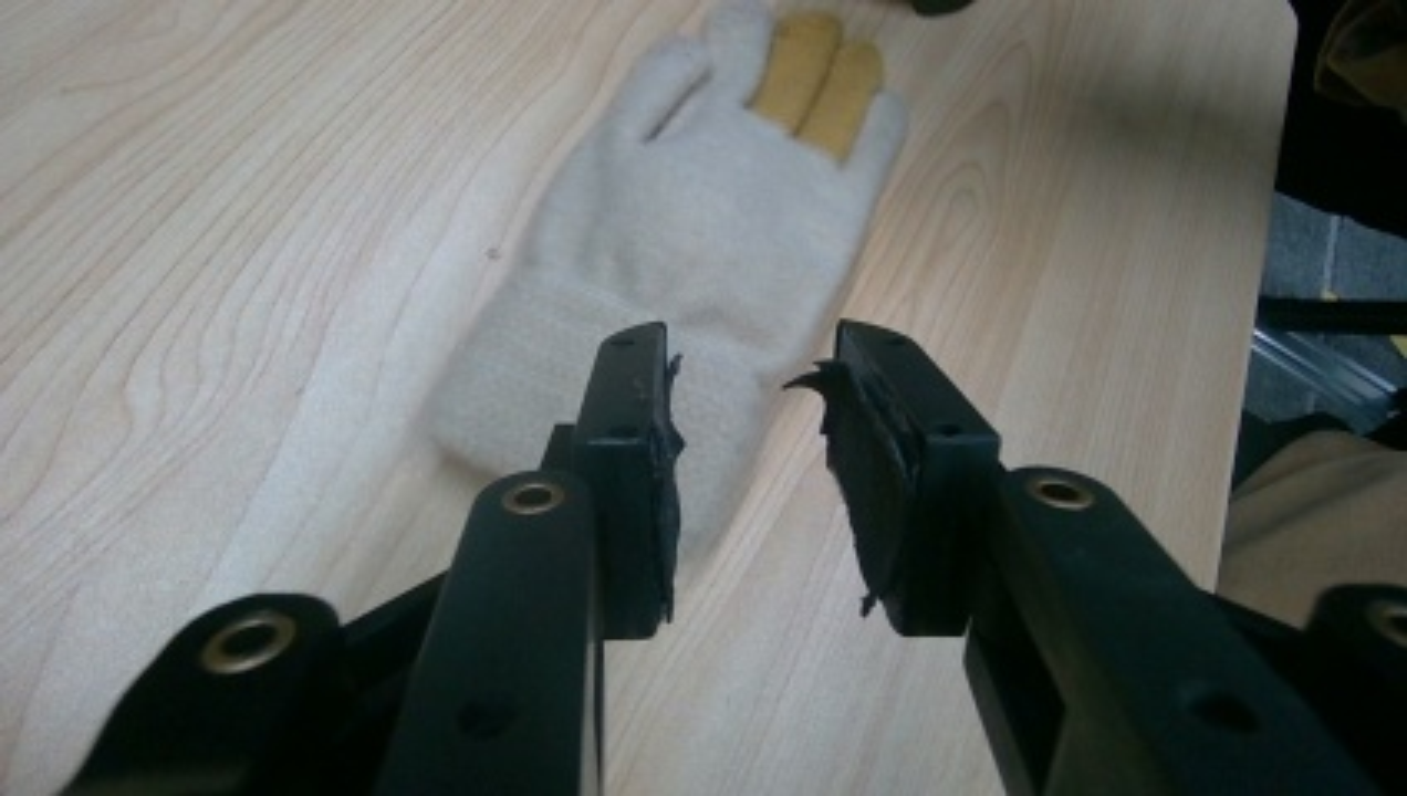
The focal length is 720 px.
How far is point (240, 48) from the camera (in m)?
0.212
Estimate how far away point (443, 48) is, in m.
0.229
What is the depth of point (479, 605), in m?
0.061
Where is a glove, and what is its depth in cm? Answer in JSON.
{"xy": [695, 233], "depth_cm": 18.8}
